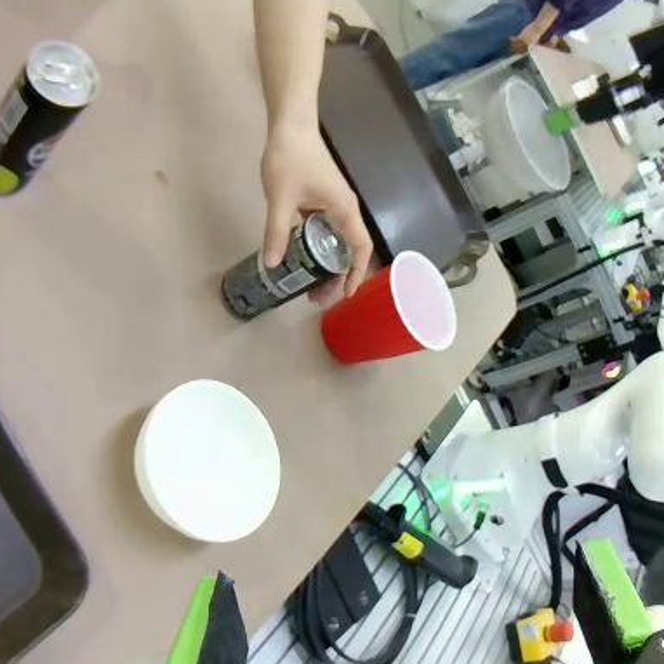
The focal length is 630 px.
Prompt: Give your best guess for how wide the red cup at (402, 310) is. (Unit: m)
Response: 0.079

